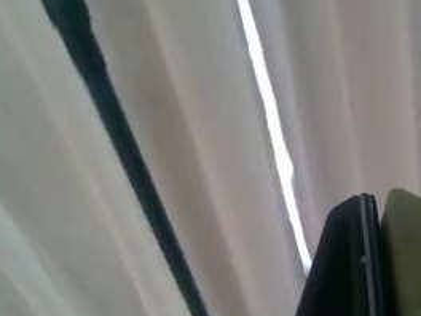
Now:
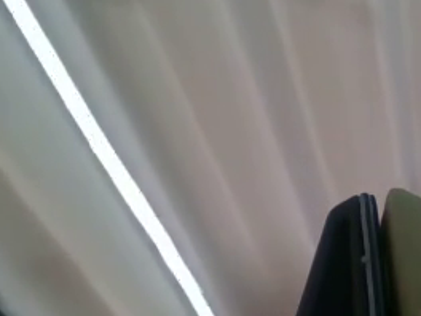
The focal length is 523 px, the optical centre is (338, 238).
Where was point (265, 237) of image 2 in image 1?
[371, 134]
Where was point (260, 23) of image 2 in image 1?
out of view
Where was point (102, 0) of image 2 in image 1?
out of view
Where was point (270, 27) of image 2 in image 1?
out of view
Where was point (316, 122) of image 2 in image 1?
out of view
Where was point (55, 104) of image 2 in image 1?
out of view
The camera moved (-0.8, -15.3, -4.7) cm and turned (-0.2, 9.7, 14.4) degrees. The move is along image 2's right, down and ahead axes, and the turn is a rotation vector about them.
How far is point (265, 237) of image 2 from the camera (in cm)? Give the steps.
Match in image 1: (371, 134)
Lens distortion: small
Without the rotation = (371, 134) rotated by (0.2, -9.7, -14.4) degrees = (256, 137)
Shift in y = 137 - 237 = -100 px
Pixels from centre = 137 - 238 = -101 px
Depth = (focal length * move down - pixels from centre * move ahead) / shift = (523 * (-15.3) - (-101) * (-4.7)) / (-100) = (-8001.9 - 474.7) / (-100) = -8476.6 / (-100) = 84.8 cm
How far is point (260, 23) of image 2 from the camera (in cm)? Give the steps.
Match in image 1: out of view, so can't triangulate
Depth by eye ≈ 64.4 cm
